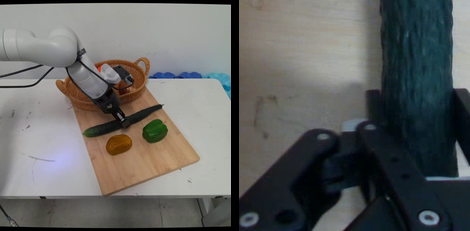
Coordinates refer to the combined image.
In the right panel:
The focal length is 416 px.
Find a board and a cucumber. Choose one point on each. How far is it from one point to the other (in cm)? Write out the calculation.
Board: at (309, 38), depth ≈ 22.2 cm
Cucumber: at (415, 59), depth ≈ 17.9 cm
Gap in the image plane ≈ 5.1 cm
Depth gap = 22.2 - 17.9 = 4.3 cm
Distance = √(gap in the image plane² + depth gap²) = √(5.1² + 4.3²) = 6.7 cm
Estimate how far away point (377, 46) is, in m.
0.225
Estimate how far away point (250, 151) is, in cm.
21.1
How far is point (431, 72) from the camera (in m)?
0.178
